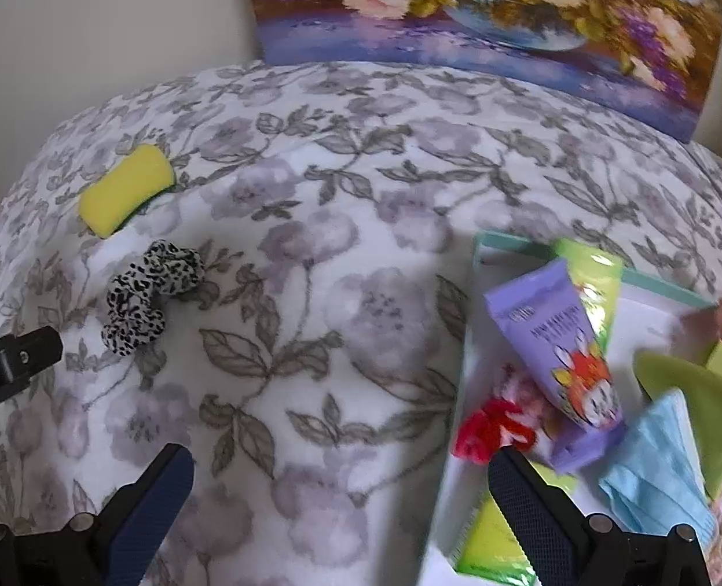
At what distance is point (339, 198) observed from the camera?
26.3 centimetres

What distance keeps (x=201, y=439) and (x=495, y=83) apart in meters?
0.45

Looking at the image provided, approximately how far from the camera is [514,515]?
79 millimetres

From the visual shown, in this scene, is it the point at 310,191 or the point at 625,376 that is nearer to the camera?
the point at 625,376

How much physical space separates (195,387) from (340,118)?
10.55 inches

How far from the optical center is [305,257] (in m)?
0.24

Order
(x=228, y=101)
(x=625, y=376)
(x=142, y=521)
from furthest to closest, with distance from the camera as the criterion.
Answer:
(x=228, y=101) → (x=625, y=376) → (x=142, y=521)

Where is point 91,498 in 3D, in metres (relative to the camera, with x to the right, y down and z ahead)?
(-0.188, 0.137, 0.163)

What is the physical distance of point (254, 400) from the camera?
19.4 cm

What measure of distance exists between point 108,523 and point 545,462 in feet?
0.59

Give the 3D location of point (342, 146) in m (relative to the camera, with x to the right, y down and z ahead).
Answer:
(-0.014, -0.122, 0.277)

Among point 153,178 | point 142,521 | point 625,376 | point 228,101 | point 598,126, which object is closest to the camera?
point 142,521

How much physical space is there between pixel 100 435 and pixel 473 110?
1.407 ft

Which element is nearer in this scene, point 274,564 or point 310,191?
point 274,564

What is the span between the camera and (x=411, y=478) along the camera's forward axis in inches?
6.63

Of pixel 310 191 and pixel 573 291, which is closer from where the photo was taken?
pixel 573 291

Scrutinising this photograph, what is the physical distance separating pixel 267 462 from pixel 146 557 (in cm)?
12.3

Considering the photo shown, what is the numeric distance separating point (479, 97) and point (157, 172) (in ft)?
1.07

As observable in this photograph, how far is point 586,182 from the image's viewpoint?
261 mm

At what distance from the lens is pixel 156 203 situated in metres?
0.28

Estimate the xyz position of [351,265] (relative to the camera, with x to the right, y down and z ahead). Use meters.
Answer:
(-0.006, -0.018, 0.233)

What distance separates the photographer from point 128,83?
1.483 ft

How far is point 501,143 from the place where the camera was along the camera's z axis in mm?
275
